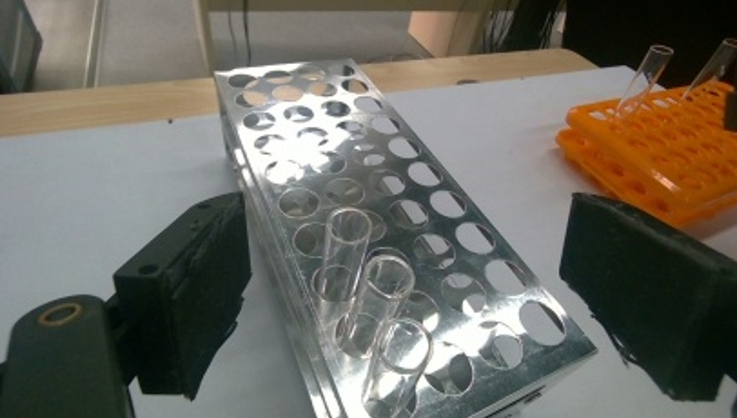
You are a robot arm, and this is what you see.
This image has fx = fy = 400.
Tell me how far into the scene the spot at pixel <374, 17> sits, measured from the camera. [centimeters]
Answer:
Maybe 237.9 cm.
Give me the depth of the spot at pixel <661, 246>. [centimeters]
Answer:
It's about 7.3 cm away.
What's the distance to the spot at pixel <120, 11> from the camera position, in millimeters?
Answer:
That's 2005 mm.
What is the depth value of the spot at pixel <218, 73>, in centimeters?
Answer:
Roughly 26.0 cm.
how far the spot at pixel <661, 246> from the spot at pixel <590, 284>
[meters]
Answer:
0.021 m
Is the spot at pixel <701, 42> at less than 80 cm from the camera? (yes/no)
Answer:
No.
